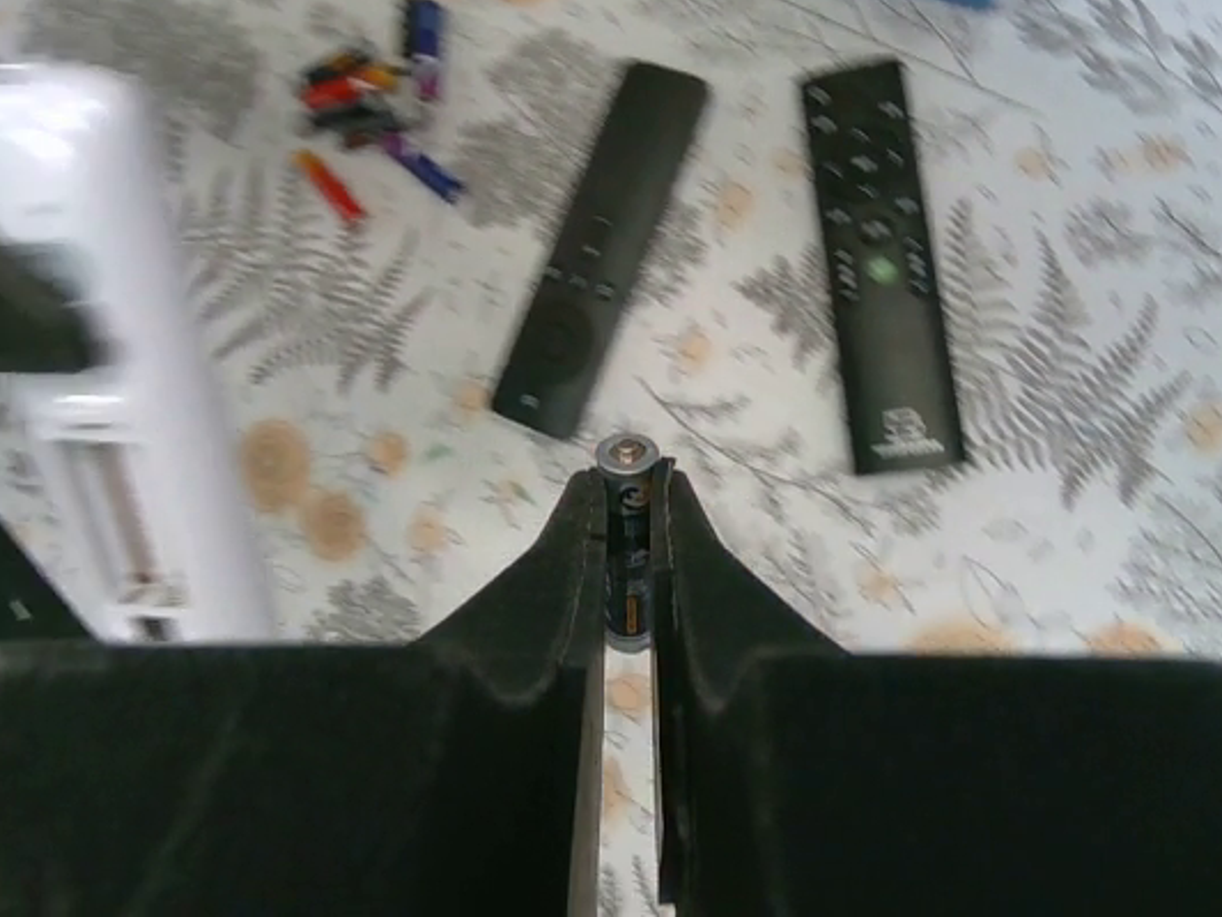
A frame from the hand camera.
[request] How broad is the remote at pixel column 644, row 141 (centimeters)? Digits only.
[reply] 4
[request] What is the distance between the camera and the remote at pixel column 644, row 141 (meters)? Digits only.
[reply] 0.35
